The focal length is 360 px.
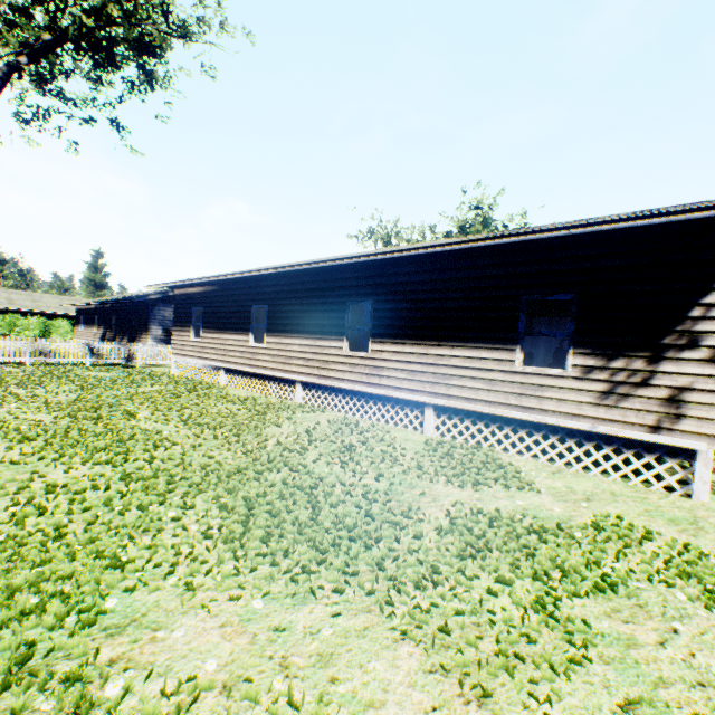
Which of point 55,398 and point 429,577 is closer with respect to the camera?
point 429,577

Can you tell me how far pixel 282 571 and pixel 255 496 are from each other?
1.65 metres

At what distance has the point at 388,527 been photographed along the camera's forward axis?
4160 mm

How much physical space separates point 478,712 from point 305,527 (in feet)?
7.91

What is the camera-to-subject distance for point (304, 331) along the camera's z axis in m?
12.1

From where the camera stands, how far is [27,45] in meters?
15.6

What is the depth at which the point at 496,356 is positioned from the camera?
313 inches

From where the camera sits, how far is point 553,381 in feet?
23.6

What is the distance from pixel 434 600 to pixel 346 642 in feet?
2.88

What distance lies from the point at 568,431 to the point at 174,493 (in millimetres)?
7020

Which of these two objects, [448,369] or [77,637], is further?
[448,369]

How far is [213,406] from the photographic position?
10.9m

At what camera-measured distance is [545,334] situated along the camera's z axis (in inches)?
289

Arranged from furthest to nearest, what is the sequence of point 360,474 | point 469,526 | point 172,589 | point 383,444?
1. point 383,444
2. point 360,474
3. point 469,526
4. point 172,589

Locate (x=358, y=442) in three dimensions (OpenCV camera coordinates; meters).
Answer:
(0.01, 1.91, 7.97)

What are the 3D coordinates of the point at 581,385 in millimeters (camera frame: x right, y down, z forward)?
(4317, 549, 6891)

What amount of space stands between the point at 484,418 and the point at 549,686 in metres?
6.12

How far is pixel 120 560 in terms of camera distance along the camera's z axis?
333cm

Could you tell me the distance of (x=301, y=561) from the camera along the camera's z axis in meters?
3.52

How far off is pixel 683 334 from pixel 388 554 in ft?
20.1

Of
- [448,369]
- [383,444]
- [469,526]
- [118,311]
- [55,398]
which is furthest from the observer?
[118,311]

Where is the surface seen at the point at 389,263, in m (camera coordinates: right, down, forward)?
(0.84, -2.50, 9.47)

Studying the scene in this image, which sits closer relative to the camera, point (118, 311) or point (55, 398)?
point (55, 398)
